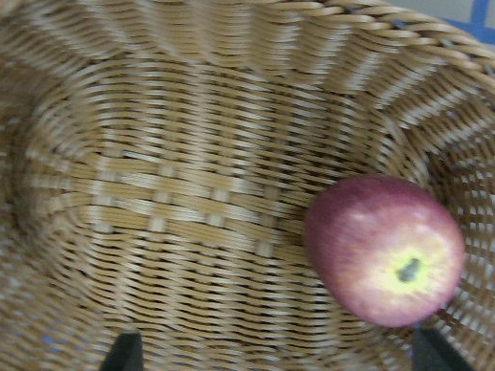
**Question:** the 3d offset from hand to the red apple near x=385, y=247 in hand frame
Answer in mm. Count left and down and forward as positive.
**Answer:** (-56, -20, 54)

**Question:** Which way is the wicker basket near x=147, y=113, left or right of the gripper jaws?
**Answer:** left

**Question:** How far forward, along the gripper's axis, is the wicker basket near x=147, y=113 from the tips of the jaws (mm)?
**Answer:** 107

